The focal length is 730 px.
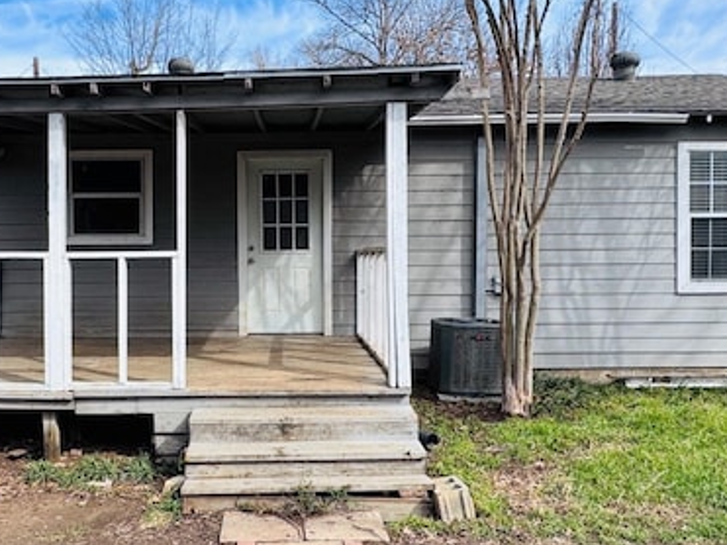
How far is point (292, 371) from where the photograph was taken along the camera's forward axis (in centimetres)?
517

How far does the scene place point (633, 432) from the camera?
542cm

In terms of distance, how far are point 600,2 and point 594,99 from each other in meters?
1.72

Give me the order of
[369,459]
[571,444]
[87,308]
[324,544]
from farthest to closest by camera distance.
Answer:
[87,308]
[571,444]
[369,459]
[324,544]

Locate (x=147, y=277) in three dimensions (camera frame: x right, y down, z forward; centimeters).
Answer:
(-211, 5, 693)

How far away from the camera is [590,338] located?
7.19 metres

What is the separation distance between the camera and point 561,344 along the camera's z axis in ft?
23.5

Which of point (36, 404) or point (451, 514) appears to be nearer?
point (451, 514)

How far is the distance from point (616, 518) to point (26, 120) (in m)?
4.91

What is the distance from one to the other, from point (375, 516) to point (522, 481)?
3.61ft

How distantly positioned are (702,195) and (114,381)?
5.63m

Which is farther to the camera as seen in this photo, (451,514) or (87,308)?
(87,308)

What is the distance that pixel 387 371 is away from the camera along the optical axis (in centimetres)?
482

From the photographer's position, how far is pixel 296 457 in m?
4.05

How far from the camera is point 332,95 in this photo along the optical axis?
464cm

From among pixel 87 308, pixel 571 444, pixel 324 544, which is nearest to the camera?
pixel 324 544

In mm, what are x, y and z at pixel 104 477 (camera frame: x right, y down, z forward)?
(-1622, 1286, 4396)

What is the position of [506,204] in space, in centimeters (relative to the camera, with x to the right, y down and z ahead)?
(110, -53, 582)

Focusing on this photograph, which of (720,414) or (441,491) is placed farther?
(720,414)

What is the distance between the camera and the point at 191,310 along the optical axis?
6978 millimetres

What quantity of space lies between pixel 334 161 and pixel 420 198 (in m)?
0.90

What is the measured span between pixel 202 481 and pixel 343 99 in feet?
8.15

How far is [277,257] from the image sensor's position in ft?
23.2
